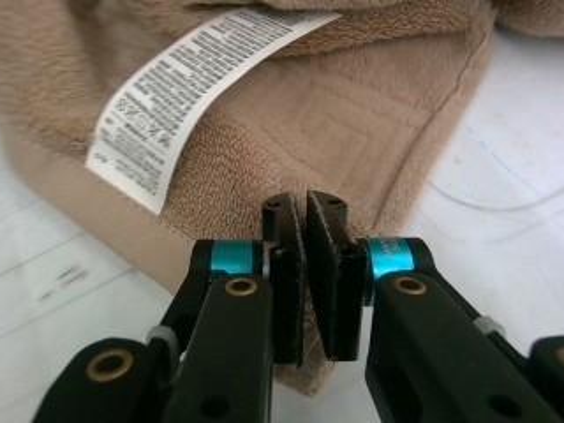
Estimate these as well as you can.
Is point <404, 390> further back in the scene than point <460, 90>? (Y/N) N.
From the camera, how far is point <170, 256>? 10 centimetres.
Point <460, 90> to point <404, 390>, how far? 10 centimetres.
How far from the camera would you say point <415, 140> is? 13 centimetres.
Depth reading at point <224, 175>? 11 centimetres.
